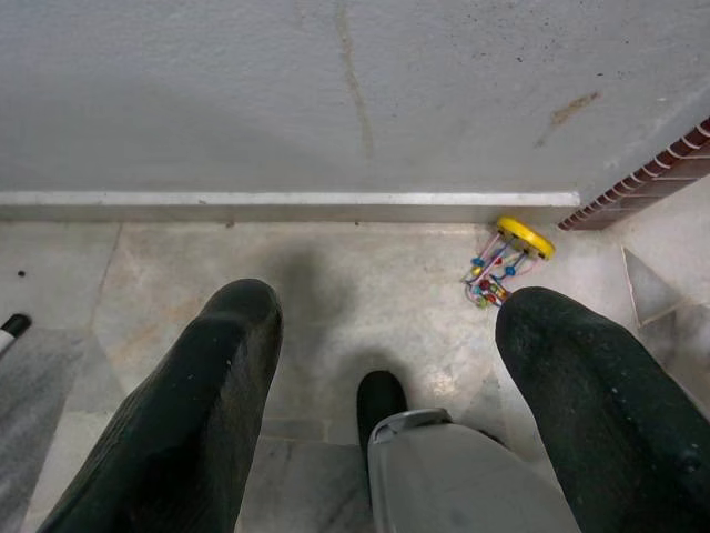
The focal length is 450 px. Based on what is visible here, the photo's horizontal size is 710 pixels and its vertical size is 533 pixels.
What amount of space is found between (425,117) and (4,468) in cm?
76.0

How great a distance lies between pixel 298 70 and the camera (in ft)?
1.077

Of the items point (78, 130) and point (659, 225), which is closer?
point (78, 130)

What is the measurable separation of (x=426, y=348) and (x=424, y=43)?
0.449m

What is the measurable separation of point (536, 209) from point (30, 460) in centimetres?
80.6

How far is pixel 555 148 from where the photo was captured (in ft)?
1.450

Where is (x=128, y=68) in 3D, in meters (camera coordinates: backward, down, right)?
(-0.331, -0.147, -0.171)

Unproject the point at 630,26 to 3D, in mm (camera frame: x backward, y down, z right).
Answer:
(-275, -148, 167)

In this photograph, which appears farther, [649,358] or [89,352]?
[89,352]

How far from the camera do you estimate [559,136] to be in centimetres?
41.6

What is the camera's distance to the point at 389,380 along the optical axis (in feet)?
2.080

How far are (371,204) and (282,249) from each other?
0.549 feet

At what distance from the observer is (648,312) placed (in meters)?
0.645

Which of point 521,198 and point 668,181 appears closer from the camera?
point 668,181

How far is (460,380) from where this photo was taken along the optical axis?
0.642m

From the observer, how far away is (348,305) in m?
0.672

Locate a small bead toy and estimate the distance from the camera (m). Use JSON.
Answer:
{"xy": [505, 260], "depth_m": 0.664}

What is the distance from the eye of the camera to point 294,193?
0.603 m
